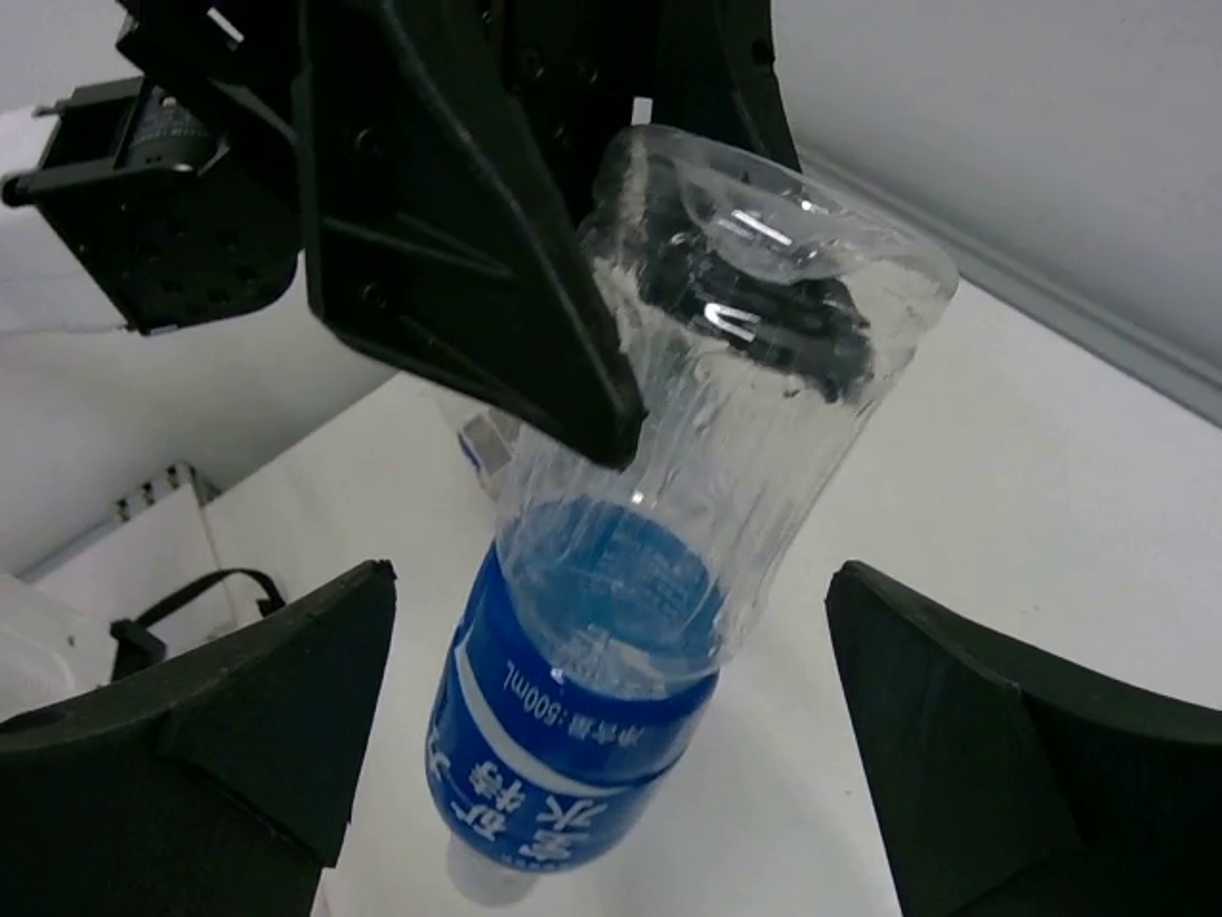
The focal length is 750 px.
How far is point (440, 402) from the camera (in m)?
0.747
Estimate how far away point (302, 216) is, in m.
0.147
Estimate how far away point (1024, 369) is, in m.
0.593
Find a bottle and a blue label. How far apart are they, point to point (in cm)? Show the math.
Bottle: at (684, 526), depth ≈ 13.4 cm
Blue label: at (545, 765), depth ≈ 15.6 cm
Gap across the image ≈ 5.8 cm
Depth gap = 15.6 − 13.4 = 2.2 cm
Total distance = √(gap across the image² + depth gap²) = √(5.8² + 2.2²) = 6.2 cm
